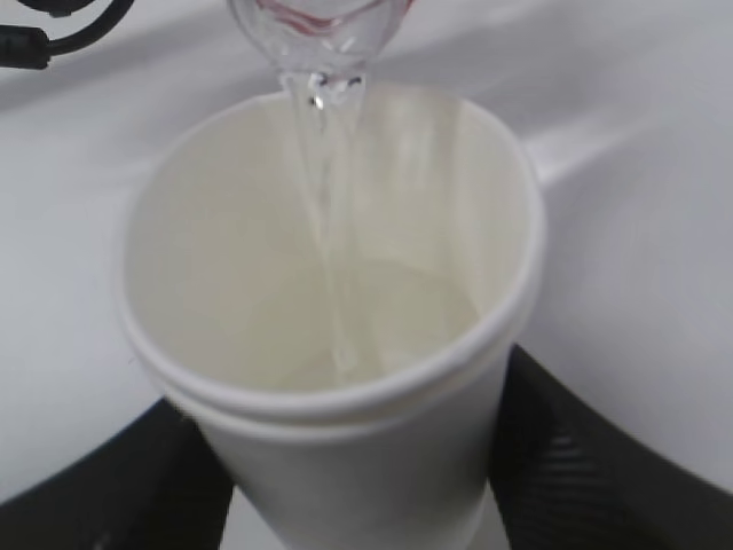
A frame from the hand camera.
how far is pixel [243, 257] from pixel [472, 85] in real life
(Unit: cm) 20.6 cm
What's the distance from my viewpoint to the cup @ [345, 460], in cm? 7.8 cm
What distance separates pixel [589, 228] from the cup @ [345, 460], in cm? 15.6 cm
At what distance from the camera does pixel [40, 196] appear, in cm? 28.6 cm
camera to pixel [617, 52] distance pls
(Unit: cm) 28.4 cm
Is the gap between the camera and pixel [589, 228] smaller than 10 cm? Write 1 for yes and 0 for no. 0
